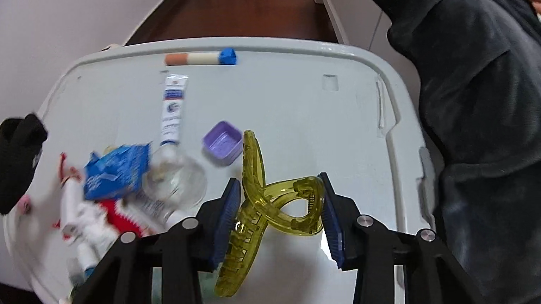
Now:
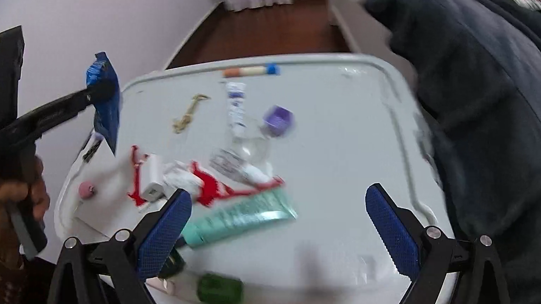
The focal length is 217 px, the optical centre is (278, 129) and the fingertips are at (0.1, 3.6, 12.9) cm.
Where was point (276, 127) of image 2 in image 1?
[221, 152]
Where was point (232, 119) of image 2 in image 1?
[164, 134]
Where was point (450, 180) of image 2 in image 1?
[452, 249]
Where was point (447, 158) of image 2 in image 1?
[453, 222]
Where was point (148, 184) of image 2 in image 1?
[65, 224]
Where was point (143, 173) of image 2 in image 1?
[62, 204]
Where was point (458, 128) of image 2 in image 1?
[474, 182]
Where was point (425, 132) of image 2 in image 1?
[430, 178]
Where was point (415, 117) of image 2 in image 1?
[418, 152]
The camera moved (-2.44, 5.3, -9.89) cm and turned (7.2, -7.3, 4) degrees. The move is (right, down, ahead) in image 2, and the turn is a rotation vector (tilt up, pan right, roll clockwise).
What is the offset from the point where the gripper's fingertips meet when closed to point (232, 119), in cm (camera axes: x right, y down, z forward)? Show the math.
Same point in image 1: (164, 134)
Lens distortion: significant, but it mostly cancels in the depth
With the camera's turn undone = (164, 134) rotated by (-7.2, 7.3, -4) degrees = (198, 167)
Parallax in y = 167 - 119 = 48 px
Pixels from centre = 167 - 129 = 38 px
Depth = (focal length × move down - pixels from centre × move ahead) / parallax = (217 × 5.3 - 38 × (-9.89)) / 48 = (1150.1 - (-375.82)) / 48 = 1525.92 / 48 = 31.8 cm
Right of the camera = (x - centre x) × depth / focal length = (232 - 278) × 31.8 / 217 = -6.7 cm
Down from the camera = (y - centre y) × depth / focal length = (119 - 129) × 31.8 / 217 = -1.5 cm
From the fingertips = (right, down, depth) - fingertips = (-6.7, -1.5, 31.8) - (0.1, 3.6, 12.9) = (-6.8, -5.1, 18.9) cm
Between the fingers? no
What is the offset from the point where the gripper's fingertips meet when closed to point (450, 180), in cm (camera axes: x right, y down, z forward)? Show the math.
Same point in image 1: (452, 249)
Lens distortion: too large to triangulate
Estimated depth ≈ 18.9 cm
Right of the camera ≈ 20.0 cm
Down from the camera ≈ 6.0 cm
From the fingertips = (right, down, depth) - fingertips = (20.0, 6.0, 18.9) - (0.1, 3.6, 12.9) = (19.9, 2.4, 6.0) cm
Between the fingers? no
